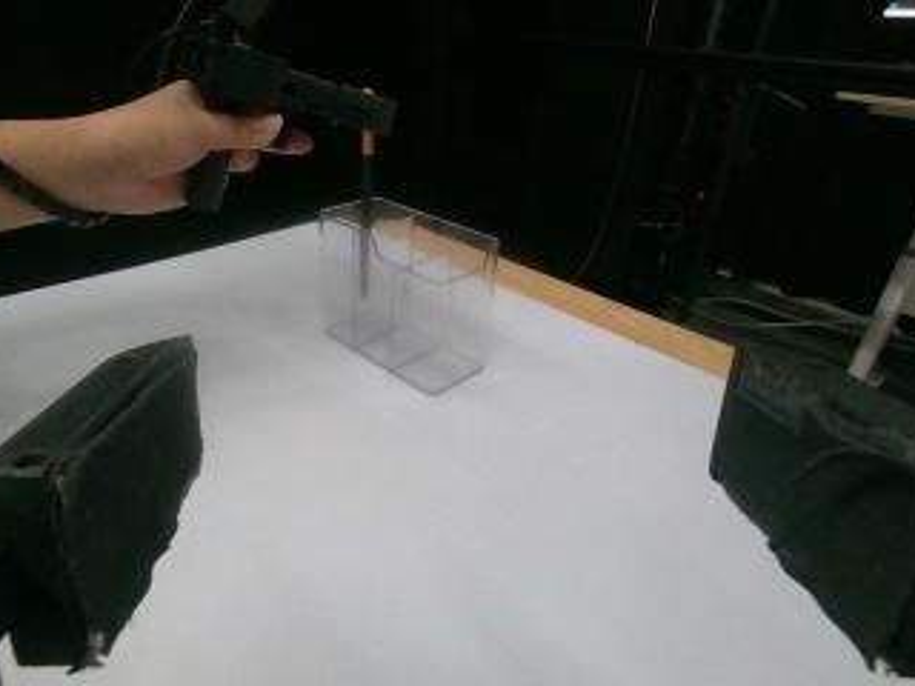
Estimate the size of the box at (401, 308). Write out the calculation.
True size ≈ 12.3 cm
Edges: (396, 372), (411, 210)
Size in the image = √((411 - 396)² + (372 - 210)²) = 163 px
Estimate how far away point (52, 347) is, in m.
0.476
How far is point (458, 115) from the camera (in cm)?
162.5
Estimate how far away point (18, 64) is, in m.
0.824
